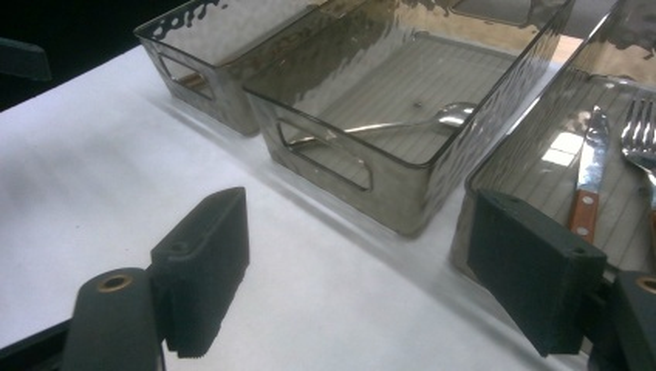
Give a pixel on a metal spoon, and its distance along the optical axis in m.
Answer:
(403, 125), 0.306 m

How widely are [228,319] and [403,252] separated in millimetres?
123

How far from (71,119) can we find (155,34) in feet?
0.476

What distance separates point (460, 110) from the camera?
0.306m

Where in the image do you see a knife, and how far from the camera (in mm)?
[593,176], 241 mm

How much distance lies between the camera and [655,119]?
275 millimetres

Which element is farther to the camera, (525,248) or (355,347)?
(355,347)

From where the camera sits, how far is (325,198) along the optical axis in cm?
26.6

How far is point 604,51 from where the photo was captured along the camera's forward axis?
1.000 feet

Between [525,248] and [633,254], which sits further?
[633,254]

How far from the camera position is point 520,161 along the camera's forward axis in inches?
9.85

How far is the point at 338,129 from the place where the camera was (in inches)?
7.99

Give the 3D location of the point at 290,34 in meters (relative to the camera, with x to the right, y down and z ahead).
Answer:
(-0.034, -0.136, 0.302)

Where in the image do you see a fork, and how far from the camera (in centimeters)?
(638, 130), 26.8 centimeters

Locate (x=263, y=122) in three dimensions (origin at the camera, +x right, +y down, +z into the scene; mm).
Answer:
(-49, -49, 261)

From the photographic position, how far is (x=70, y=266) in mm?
258

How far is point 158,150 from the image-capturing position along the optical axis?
0.332m

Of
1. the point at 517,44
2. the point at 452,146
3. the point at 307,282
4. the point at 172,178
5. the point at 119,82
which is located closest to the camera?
the point at 452,146

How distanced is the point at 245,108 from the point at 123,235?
0.480 ft

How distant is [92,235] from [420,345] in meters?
0.264
